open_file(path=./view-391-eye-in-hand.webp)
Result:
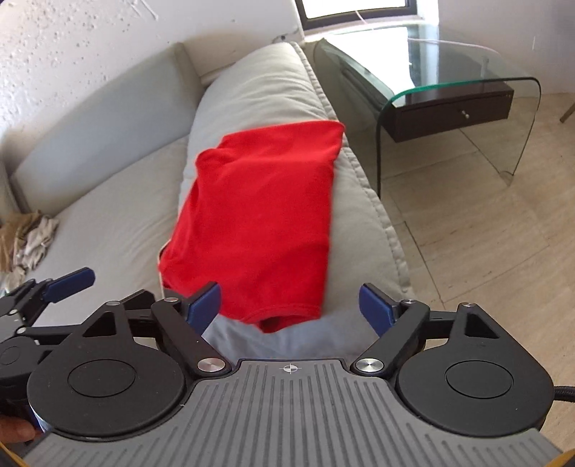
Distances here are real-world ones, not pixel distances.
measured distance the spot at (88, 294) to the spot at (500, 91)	38.1 inches.
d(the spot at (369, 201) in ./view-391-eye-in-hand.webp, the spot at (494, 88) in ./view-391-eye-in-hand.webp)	19.9 inches.
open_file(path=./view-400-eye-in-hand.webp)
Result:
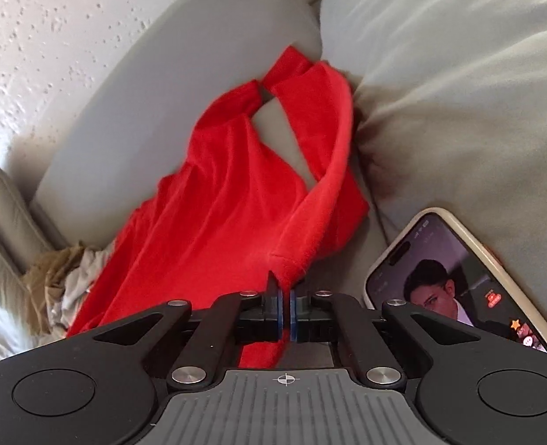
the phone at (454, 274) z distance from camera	6.3 inches.
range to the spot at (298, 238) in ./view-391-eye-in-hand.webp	9.5 inches.
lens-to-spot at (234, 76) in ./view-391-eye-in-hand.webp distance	20.3 inches.
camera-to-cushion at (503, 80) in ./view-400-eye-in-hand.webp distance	5.7 inches.
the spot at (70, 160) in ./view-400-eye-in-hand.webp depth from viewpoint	26.4 inches.
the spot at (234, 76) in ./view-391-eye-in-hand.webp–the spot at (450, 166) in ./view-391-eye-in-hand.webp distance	27.9 inches.
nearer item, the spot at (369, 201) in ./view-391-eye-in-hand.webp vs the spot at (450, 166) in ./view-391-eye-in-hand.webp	The spot at (369, 201) in ./view-391-eye-in-hand.webp.
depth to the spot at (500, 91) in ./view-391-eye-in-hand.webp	16.9 inches.
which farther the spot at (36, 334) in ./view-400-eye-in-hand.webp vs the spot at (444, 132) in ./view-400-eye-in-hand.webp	The spot at (36, 334) in ./view-400-eye-in-hand.webp.
